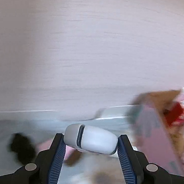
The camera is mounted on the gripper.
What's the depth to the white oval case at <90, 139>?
10.0 centimeters
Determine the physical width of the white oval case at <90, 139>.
1.8 centimeters
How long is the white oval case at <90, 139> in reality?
3.8 centimeters
